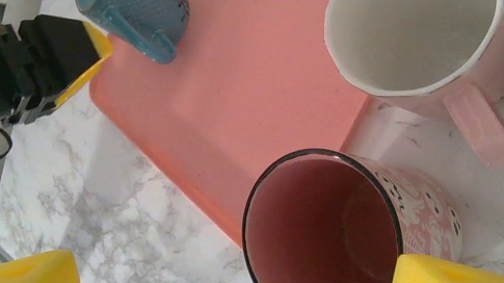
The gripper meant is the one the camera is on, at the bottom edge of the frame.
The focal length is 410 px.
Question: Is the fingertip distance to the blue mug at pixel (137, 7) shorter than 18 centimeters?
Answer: nope

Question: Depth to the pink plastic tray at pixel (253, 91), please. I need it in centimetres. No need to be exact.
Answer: 39 centimeters

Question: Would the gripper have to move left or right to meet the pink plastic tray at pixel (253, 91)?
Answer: right

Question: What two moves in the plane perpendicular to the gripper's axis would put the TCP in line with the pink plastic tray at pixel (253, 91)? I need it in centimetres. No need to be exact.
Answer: 1 centimeter to the right and 7 centimeters down

